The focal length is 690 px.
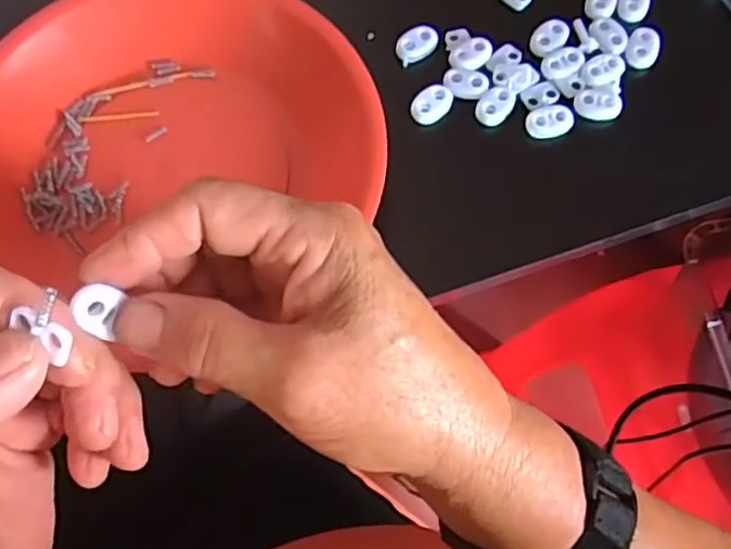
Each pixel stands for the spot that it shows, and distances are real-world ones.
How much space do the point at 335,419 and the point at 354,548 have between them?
0.618 feet

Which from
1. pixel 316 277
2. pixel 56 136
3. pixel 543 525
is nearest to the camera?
pixel 316 277

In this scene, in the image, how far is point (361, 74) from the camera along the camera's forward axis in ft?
1.048

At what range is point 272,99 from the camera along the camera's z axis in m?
0.345

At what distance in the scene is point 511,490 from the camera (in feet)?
0.718

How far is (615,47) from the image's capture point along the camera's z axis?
34.7 centimetres

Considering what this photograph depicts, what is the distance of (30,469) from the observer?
0.231 m

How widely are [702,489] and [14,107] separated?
1.798ft

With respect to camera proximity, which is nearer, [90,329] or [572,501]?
[90,329]

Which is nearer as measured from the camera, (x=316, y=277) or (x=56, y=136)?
(x=316, y=277)

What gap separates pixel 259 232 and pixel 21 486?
11.4cm

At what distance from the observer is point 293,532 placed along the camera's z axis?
15.39 inches

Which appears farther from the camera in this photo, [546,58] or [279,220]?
[546,58]

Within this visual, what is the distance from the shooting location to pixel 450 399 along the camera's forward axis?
0.679 feet

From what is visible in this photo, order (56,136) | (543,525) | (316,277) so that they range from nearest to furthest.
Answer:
(316,277) → (543,525) → (56,136)

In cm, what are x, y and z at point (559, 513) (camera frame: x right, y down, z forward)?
(6.3, 7.8, 22.7)

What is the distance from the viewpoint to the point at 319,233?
0.202 metres

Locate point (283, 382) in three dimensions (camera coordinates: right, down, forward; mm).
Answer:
(-23, 30, 191)

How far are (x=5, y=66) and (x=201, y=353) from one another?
21.0 cm

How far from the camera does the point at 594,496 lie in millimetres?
234

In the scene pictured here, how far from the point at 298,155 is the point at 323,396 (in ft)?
0.556

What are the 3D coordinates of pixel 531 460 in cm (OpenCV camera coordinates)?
(5.4, 6.0, 22.3)
